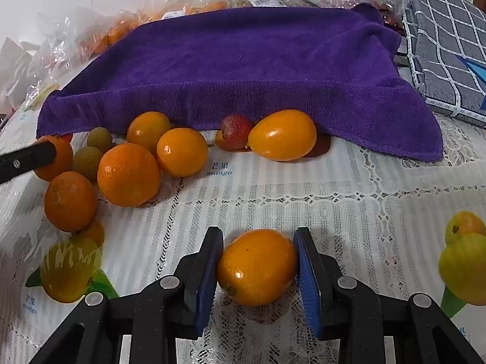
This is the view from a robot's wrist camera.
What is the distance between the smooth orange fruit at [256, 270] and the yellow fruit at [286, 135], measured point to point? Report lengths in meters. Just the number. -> 0.082
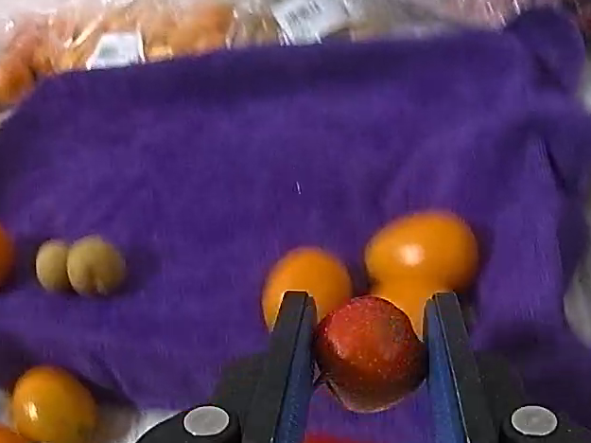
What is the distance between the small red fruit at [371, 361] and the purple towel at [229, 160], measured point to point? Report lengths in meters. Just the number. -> 0.227
